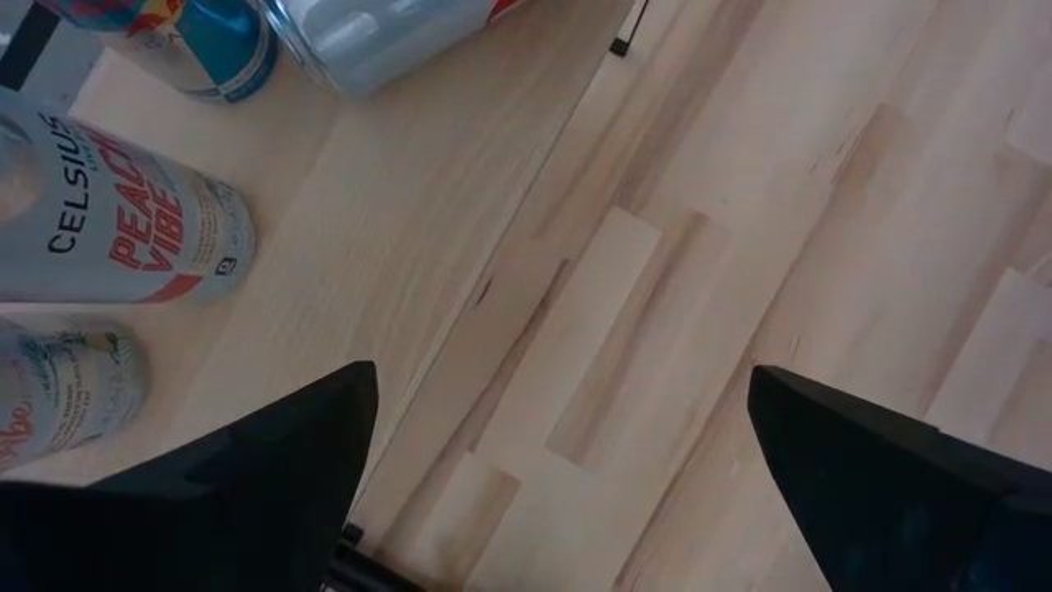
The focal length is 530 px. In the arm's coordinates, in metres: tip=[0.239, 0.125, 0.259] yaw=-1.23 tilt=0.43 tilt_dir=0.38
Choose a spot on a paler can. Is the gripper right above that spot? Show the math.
Paler can: at (68, 387)
Going straight down, the gripper lands at: (551, 360)
Offset right in the picture ≈ -0.174 m
Offset up in the picture ≈ -0.005 m
Picture right, in the arm's axes = (cos(yaw), sin(yaw)) = (cos(-1.23), sin(-1.23)) = (0.334, -0.942)
Picture up, in the arm's axes = (-sin(yaw), cos(yaw)) = (0.942, 0.334)
Move = offset right × picture right + offset up × picture up = -0.174 × (0.334, -0.942) + (-0.005) × (0.942, 0.334) = (-0.063, 0.162) m
Target = tip + move = (0.239, 0.125) + (-0.063, 0.162) = (0.176, 0.287) m
Length of the move = √((-0.063)² + 0.162²) = 0.174 m
Lined up (within 0.02 m)? 0.174 ≥ 0.02, so no
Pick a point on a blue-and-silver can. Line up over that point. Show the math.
Blue-and-silver can: at (207, 40)
Going straight down, the gripper lands at: (551, 360)
Offset right in the picture ≈ -0.129 m
Offset up in the picture ≈ 0.121 m
Picture right, in the arm's axes = (cos(yaw), sin(yaw)) = (cos(-1.23), sin(-1.23)) = (0.334, -0.942)
Picture up, in the arm's axes = (-sin(yaw), cos(yaw)) = (0.942, 0.334)
Move = offset right × picture right + offset up × picture up = -0.129 × (0.334, -0.942) + 0.121 × (0.942, 0.334) = (0.071, 0.162) m
Target = tip + move = (0.239, 0.125) + (0.071, 0.162) = (0.310, 0.287) m
Length of the move = √(0.071² + 0.162²) = 0.177 m
Already lined up (within 0.02 m)? 0.177 ≥ 0.02, so no
